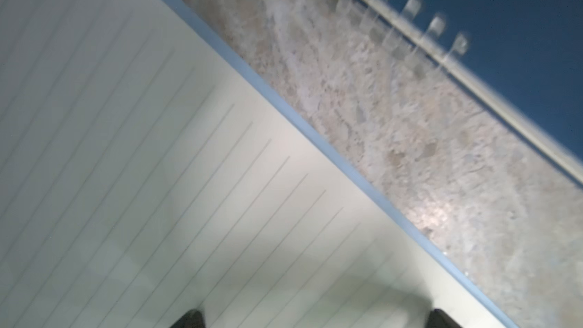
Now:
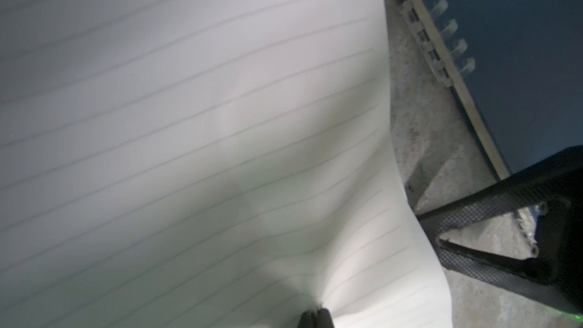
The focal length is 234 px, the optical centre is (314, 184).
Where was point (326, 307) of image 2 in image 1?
moved
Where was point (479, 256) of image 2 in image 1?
moved
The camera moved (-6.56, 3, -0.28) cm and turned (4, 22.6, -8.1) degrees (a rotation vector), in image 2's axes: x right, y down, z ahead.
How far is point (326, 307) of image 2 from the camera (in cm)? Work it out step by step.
Same point in image 1: it moved, so can't triangulate
Estimated depth ≈ 8.8 cm
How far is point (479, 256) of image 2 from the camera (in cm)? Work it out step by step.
Same point in image 1: it moved, so can't triangulate
Estimated depth ≈ 11.0 cm
